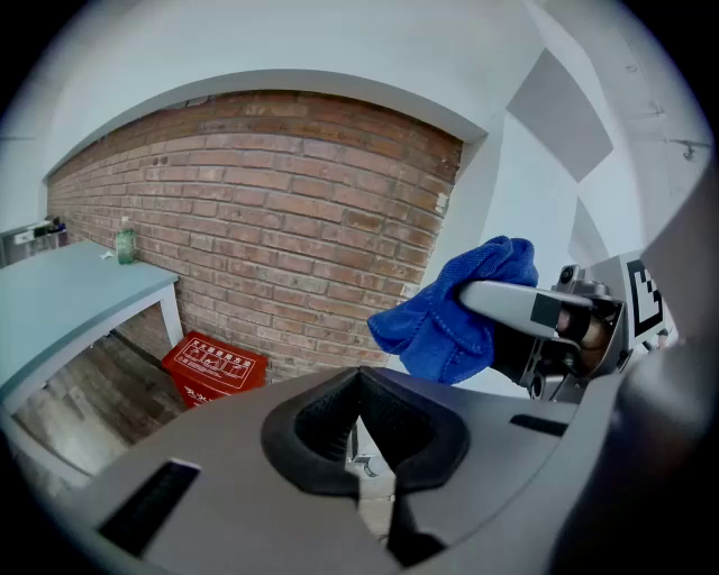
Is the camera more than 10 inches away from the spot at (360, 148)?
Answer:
yes
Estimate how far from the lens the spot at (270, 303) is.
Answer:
21.9 inches
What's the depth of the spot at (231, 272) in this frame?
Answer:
20.0 inches
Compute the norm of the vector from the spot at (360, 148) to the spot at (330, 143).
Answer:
3.5 inches
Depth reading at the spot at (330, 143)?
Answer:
16.3 inches
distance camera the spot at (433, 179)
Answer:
18.5 inches
